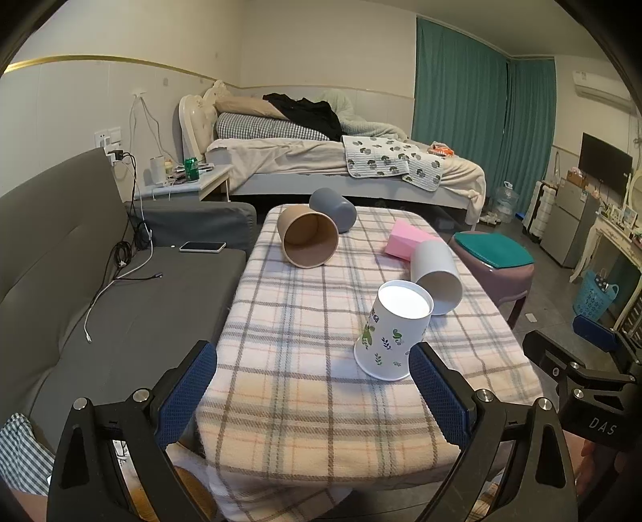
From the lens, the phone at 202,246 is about 80.9 centimeters away.
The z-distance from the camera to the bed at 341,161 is 140.3 centimeters.
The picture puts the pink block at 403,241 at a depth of 37.9 centimeters.
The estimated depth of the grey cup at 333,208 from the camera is 45.7 centimeters.
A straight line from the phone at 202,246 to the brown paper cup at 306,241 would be 52.6 centimeters long.
